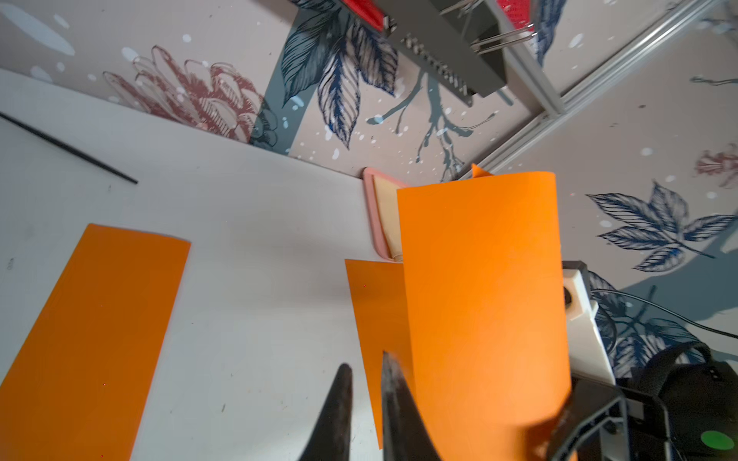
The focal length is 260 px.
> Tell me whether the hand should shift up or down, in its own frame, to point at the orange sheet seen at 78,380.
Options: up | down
down
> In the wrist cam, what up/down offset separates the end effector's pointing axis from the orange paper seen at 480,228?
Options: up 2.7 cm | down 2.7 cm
up 2.7 cm
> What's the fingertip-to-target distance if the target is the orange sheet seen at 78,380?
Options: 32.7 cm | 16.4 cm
32.7 cm
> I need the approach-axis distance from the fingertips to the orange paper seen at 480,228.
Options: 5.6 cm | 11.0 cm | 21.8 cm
5.6 cm
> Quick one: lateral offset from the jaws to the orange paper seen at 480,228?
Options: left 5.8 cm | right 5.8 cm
right 5.8 cm
